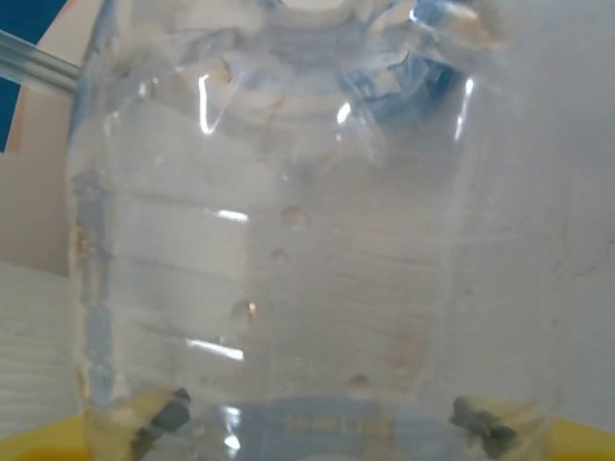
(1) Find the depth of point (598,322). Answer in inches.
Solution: 8.1
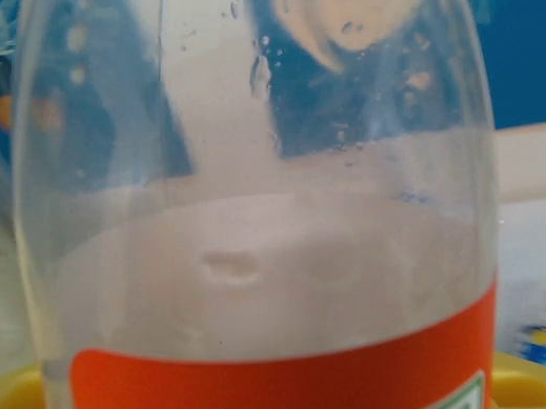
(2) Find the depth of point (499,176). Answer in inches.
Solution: 23.5
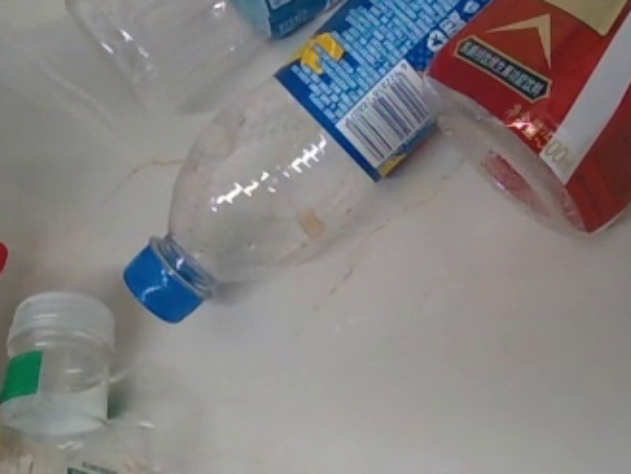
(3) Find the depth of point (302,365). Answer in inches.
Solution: 11.2
